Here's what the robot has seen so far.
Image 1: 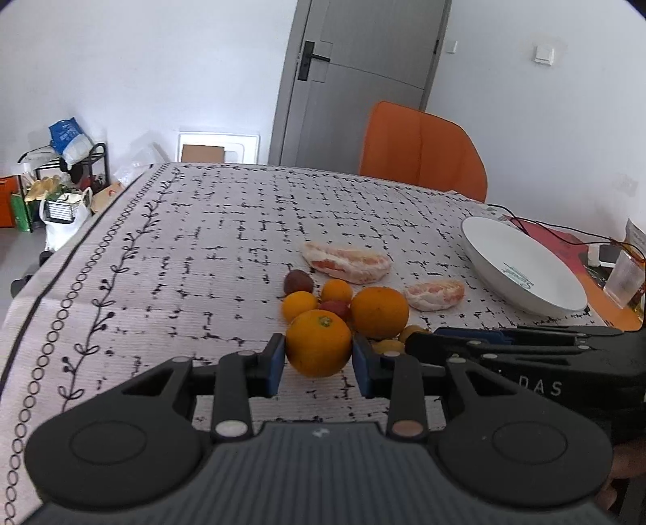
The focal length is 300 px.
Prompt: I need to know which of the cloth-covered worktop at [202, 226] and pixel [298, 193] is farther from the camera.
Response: Pixel [298, 193].

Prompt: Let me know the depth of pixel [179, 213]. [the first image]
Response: 30.7 cm.

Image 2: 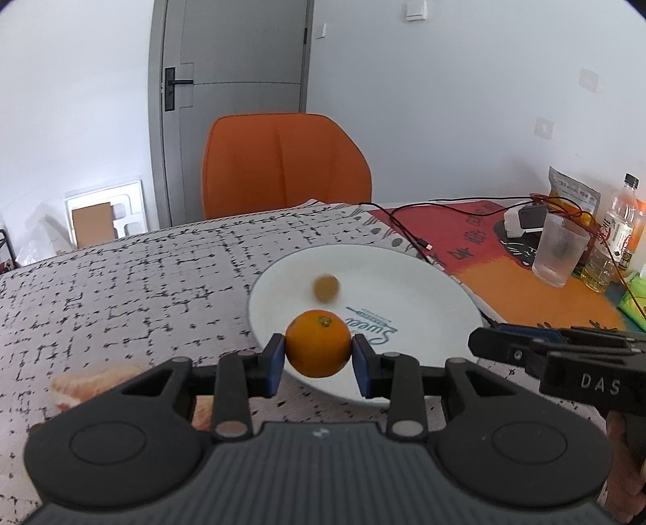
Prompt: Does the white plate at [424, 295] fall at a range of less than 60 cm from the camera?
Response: Yes.

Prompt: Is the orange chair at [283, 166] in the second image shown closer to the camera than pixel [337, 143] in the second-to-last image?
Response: Yes.

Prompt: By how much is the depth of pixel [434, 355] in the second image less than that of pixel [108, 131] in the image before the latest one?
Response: 102.7 cm.

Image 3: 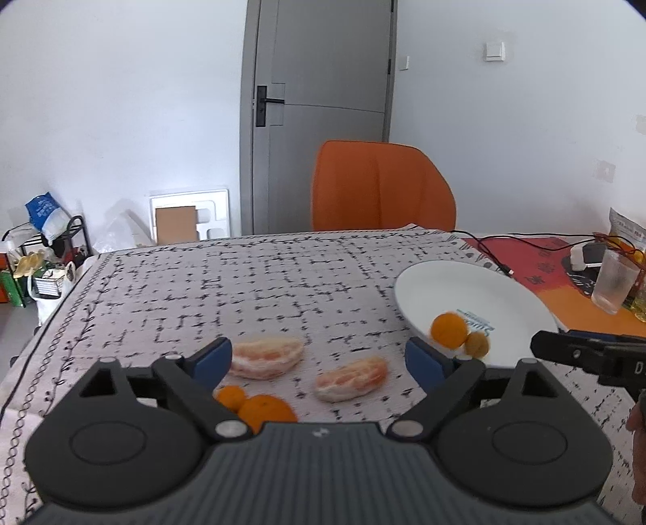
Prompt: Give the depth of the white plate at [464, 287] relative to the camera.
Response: 36.5 cm.

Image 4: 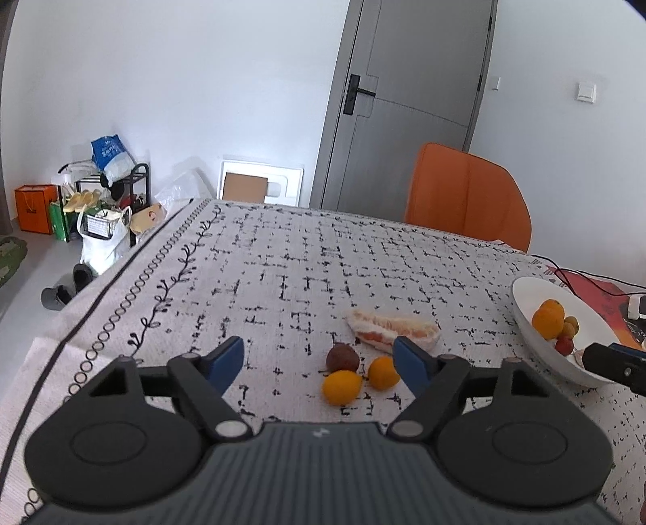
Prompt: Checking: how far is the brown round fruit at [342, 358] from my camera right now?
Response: 20.3 cm.

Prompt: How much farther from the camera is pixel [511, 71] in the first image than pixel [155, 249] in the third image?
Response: 44.7 cm.

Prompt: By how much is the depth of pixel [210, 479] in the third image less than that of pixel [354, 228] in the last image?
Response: 41.0 cm.

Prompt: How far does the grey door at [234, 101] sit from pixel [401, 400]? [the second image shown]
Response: 164.2 cm.

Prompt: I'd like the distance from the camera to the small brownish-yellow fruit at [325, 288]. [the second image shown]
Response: 29.2 cm.

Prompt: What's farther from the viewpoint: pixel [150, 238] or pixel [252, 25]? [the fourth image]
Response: Pixel [252, 25].

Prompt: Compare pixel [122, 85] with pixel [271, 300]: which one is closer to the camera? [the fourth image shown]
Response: Pixel [271, 300].

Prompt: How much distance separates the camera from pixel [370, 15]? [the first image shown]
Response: 118.1 cm.

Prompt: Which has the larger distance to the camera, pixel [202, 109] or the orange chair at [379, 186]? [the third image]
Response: Pixel [202, 109].

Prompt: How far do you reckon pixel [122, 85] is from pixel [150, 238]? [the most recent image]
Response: 165.7 cm.

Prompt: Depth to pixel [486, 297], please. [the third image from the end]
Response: 33.9 cm.

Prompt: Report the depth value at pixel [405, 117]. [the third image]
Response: 146.2 cm.

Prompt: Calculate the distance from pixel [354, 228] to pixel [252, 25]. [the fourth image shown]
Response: 146.1 cm.

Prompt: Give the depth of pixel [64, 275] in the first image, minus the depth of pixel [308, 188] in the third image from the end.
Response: -59.5 cm.

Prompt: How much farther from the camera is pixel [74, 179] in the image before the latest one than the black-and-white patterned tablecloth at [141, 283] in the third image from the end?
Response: 93.8 cm.

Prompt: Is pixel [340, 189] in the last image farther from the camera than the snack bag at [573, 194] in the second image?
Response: Yes.

